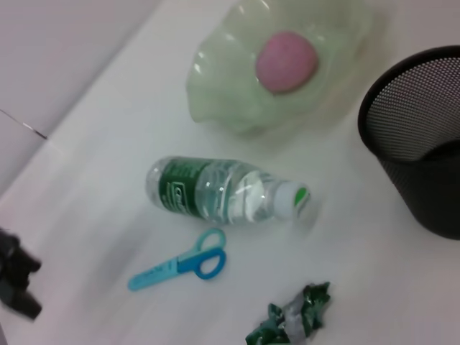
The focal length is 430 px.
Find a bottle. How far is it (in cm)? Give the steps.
Position in the image: (230, 198)
Edges: (229, 224), (235, 160)
Apparent span = sqrt((235 - 229)^2 + (224 - 160)^2) = 64 px
True span: about 5.8 cm
Distance from the camera = focal length * true span / apparent span = 430 * 5.8 / 64 = 39.0 cm
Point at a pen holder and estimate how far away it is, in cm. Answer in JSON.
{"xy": [424, 129], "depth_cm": 30.7}
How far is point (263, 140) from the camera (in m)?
0.46
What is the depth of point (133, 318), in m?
0.43
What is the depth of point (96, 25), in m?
0.77
